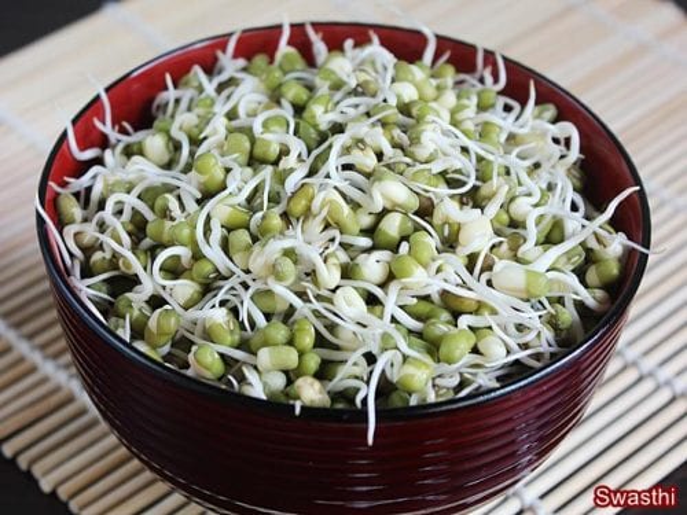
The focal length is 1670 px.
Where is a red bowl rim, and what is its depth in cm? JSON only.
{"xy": [337, 414], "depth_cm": 31.9}
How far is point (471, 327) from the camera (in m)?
0.347
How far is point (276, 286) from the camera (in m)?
0.341
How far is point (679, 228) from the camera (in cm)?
45.7
